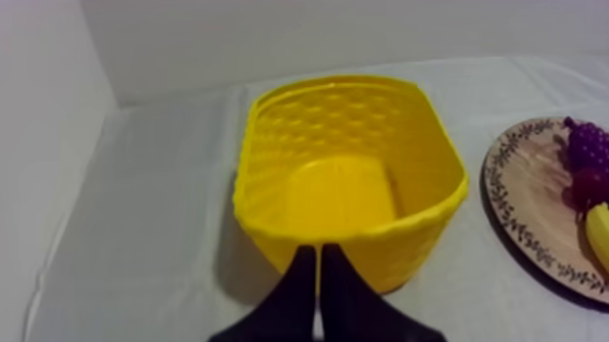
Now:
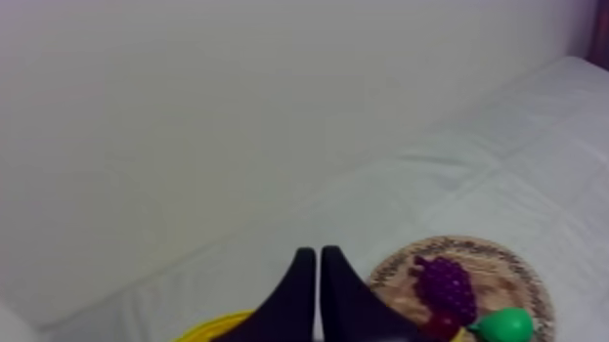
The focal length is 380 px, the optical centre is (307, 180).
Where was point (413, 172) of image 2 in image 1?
[564, 75]
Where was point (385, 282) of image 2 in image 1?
[529, 137]
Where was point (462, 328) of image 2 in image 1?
[606, 205]
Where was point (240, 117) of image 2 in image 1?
out of view
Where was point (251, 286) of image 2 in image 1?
hidden
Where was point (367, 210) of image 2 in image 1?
[516, 84]
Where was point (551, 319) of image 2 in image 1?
out of view
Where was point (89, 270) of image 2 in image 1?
[208, 46]
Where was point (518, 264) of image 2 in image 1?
out of view
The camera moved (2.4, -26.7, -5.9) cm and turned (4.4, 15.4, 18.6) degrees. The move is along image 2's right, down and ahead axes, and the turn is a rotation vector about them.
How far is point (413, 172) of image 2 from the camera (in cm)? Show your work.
In image 1: (564, 75)
Lens distortion: too large to triangulate
Depth ≈ 78.8 cm
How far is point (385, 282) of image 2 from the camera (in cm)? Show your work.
In image 1: (529, 137)
Lens distortion: too large to triangulate
Depth ≈ 59.6 cm
